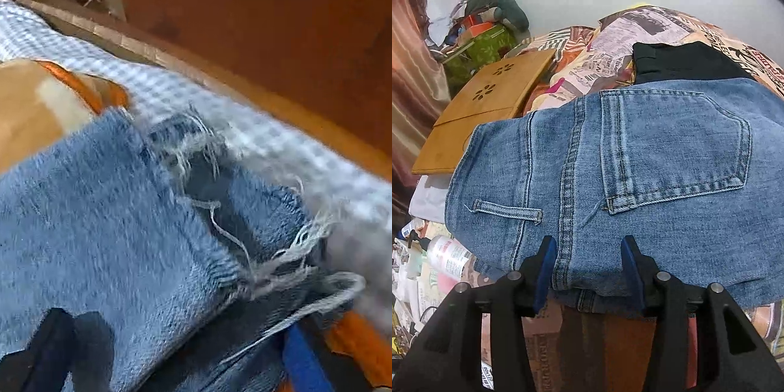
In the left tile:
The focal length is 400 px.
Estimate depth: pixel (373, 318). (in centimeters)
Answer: 16 cm.
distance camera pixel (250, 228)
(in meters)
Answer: 0.13 m.
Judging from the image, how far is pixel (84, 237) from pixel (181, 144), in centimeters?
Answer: 5 cm.
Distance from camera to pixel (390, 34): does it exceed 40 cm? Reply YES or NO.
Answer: YES.
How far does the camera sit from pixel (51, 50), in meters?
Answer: 0.42 m.
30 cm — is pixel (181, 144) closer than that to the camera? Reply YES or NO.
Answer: YES.
